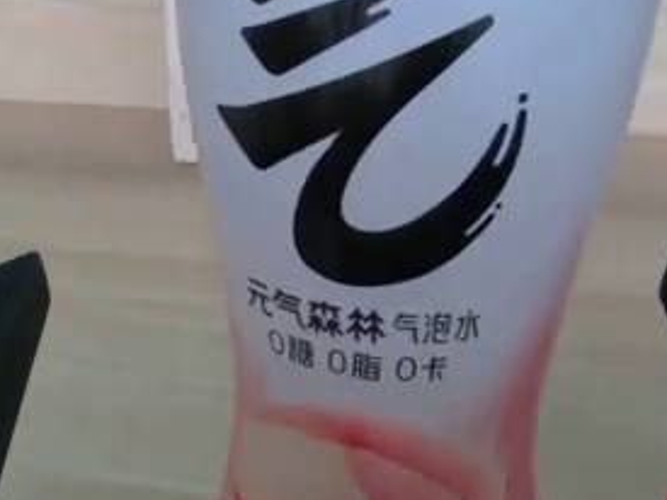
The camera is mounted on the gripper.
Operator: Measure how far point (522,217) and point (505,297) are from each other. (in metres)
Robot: 0.011 metres
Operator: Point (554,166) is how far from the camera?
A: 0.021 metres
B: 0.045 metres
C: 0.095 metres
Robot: C
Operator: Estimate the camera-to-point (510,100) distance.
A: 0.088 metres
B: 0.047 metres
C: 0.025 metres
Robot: A
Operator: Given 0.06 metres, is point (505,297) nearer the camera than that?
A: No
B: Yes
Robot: A
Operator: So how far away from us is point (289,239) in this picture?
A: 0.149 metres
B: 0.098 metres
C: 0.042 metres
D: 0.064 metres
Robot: B
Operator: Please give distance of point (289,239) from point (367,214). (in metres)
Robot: 0.011 metres
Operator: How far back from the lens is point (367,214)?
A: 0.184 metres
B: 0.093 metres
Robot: B
